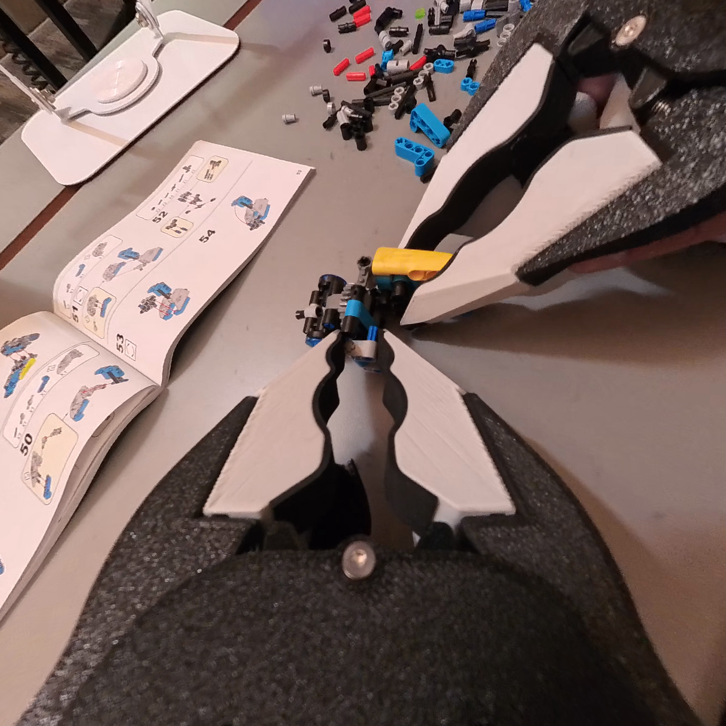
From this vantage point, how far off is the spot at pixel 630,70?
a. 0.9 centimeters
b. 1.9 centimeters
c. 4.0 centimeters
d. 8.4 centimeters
d
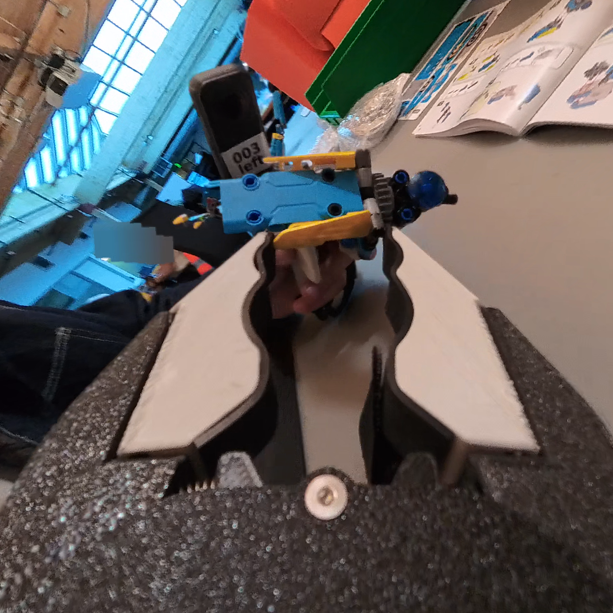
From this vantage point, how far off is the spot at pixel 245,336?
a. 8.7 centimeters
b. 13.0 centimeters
a
